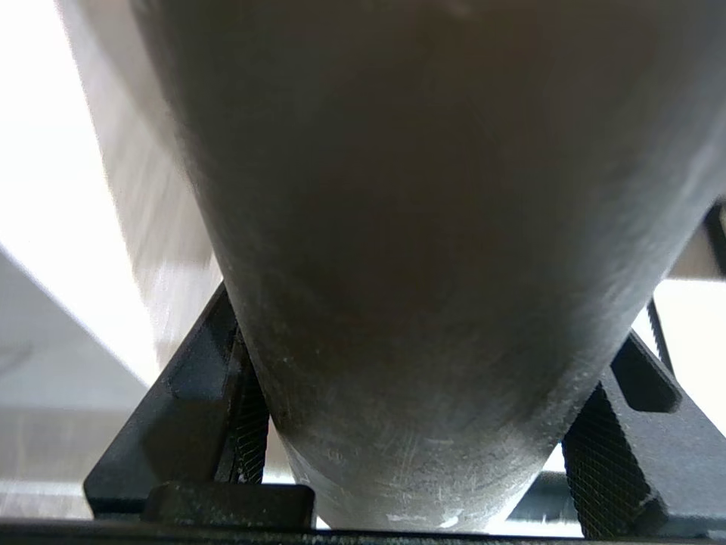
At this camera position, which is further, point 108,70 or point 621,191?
point 108,70

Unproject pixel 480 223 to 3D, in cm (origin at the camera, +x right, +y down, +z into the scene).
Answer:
(1.5, -0.6, 6.1)

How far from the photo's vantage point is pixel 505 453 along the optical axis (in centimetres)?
10.6

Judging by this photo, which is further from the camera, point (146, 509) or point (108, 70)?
point (108, 70)

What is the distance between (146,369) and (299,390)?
20.9 centimetres

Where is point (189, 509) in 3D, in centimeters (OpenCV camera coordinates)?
(-3.1, 4.2, 8.7)

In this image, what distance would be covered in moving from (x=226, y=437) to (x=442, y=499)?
5.4 cm

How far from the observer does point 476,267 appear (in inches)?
2.59

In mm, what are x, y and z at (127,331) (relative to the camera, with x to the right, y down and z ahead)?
(-121, 31, 253)

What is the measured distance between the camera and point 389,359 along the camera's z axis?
0.08 meters

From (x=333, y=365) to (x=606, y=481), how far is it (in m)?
0.07

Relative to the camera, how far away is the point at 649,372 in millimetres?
119

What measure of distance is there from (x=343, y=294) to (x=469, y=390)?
31 mm

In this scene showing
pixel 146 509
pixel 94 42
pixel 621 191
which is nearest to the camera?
pixel 621 191

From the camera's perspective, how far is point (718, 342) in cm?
45.7

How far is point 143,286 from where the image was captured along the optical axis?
0.25m

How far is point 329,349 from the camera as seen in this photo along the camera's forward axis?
3.31 inches

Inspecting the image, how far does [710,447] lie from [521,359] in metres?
0.05

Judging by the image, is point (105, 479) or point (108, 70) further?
point (108, 70)

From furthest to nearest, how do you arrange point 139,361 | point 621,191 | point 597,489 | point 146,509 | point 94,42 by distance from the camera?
1. point 139,361
2. point 94,42
3. point 597,489
4. point 146,509
5. point 621,191

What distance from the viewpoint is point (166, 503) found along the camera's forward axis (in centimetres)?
8.7

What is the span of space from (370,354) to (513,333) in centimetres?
2.3

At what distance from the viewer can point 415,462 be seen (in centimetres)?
10.5
